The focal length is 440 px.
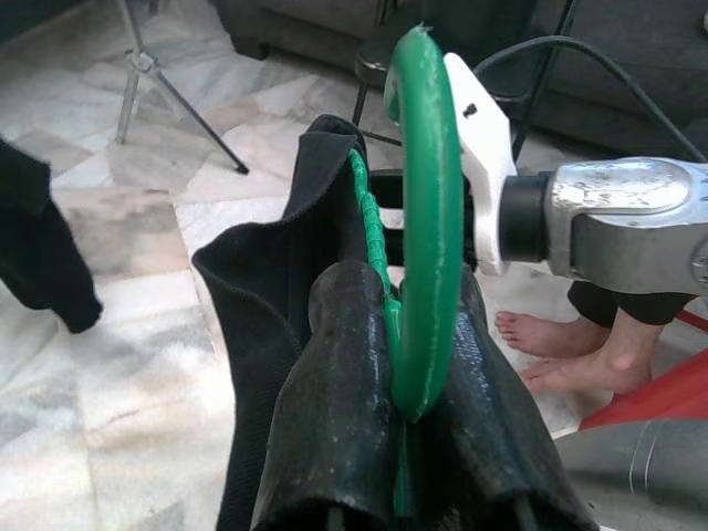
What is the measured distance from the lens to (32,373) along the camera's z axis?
2.904ft

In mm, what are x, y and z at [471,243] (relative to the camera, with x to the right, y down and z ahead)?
(66, -14, 249)

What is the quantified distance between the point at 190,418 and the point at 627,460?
73.7 cm

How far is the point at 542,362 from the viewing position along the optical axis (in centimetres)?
92.7

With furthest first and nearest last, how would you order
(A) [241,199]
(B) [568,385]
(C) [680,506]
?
1. (A) [241,199]
2. (B) [568,385]
3. (C) [680,506]

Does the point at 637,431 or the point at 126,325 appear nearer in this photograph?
the point at 637,431

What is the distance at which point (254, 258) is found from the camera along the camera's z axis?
146mm

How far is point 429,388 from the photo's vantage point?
5.7 cm

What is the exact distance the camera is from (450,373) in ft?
0.199

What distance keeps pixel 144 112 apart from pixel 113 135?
0.124 meters

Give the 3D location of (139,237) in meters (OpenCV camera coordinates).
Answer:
(-0.524, -0.076, 1.082)

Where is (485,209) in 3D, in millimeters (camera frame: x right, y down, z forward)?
(69, -31, 235)

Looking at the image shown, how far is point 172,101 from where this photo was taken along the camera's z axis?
1.123 m

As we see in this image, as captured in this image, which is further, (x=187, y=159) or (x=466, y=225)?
(x=187, y=159)

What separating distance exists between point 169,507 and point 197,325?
34.7 centimetres

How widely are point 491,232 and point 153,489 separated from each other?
79.5 cm

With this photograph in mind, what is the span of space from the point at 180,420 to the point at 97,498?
0.174 m

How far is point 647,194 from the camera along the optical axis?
21.1cm

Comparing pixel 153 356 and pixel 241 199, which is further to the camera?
pixel 241 199

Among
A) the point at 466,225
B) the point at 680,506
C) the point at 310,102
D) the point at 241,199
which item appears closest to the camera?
the point at 466,225

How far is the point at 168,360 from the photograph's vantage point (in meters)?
0.907

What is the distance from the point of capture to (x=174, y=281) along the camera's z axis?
1.012 metres

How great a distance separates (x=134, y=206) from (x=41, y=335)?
14.86 inches
